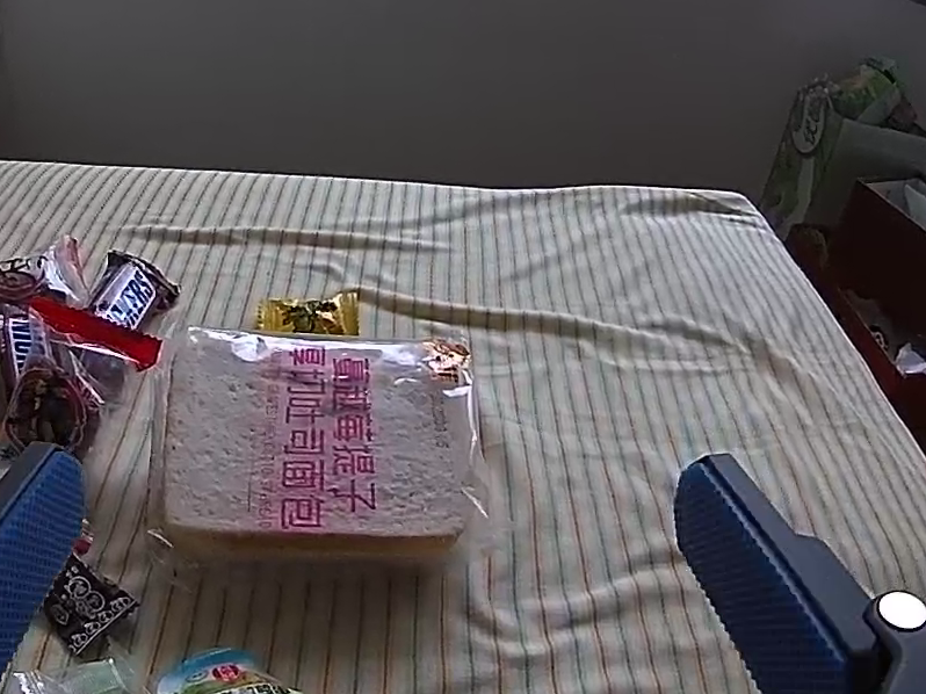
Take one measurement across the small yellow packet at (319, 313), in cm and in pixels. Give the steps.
Physical span ≈ 4.9 cm
Endpoints: (257, 313), (357, 313)
Span in pixels = 357 - 257 = 100 px
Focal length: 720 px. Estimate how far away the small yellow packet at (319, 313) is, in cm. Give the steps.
Depth = focal length · physical span / span in pixels = 720 · 4.9 / 100 = 35.3 cm
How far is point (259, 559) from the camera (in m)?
0.206
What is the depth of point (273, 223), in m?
0.411
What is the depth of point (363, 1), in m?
0.780
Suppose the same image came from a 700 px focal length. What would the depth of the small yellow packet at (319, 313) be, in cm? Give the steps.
Depth = focal length · physical span / span in pixels = 700 · 4.9 / 100 = 34.3 cm
